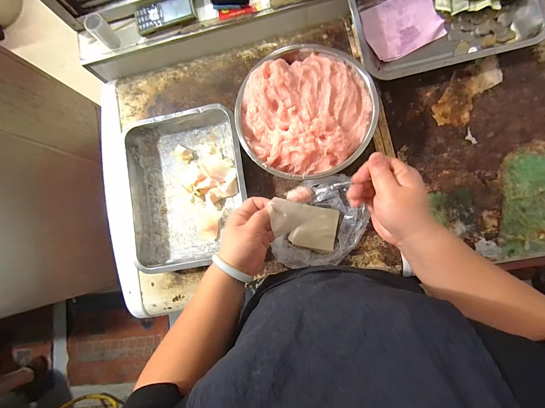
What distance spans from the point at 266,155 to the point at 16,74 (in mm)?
1342

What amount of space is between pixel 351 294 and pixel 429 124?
400 millimetres

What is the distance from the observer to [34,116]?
111.4cm

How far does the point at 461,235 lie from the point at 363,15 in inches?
18.62

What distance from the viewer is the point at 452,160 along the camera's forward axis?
0.464 metres

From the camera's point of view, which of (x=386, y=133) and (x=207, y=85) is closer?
(x=386, y=133)

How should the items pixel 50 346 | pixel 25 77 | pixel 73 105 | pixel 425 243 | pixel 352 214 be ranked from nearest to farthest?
pixel 425 243 < pixel 352 214 < pixel 25 77 < pixel 73 105 < pixel 50 346

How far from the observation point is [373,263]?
1.537 ft

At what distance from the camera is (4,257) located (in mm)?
916

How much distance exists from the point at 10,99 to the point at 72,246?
0.676m

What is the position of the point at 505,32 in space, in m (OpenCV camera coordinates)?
(0.438, -0.323, 0.467)

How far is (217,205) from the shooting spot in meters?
0.515

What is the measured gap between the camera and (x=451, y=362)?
18.3 cm

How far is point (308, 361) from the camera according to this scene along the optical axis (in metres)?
0.217

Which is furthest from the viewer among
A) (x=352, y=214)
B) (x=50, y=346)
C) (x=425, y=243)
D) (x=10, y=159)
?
(x=50, y=346)

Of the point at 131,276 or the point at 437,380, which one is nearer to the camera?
the point at 437,380

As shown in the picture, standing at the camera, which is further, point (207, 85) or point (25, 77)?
point (25, 77)

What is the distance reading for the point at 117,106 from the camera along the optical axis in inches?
22.63

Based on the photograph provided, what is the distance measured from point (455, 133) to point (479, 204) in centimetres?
13.8

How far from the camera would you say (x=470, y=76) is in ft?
1.551

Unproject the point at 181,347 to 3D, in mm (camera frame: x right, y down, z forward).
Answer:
(-119, 187, 324)

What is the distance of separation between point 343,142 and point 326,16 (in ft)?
1.064

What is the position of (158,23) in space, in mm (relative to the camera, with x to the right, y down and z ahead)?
(-237, -377, 518)
